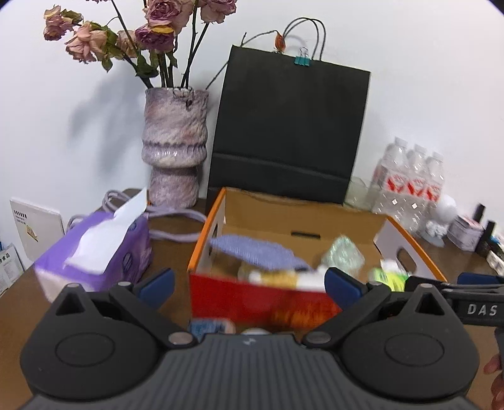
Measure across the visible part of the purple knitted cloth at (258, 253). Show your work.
True size ≈ 11.9 cm
Opposite edges: (210, 243), (307, 264)
Size in the image = √((307 − 210)² + (264 − 243)²) = 99 px
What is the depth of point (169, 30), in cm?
24.3
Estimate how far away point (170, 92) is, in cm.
34.8
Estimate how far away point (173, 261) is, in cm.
32.4
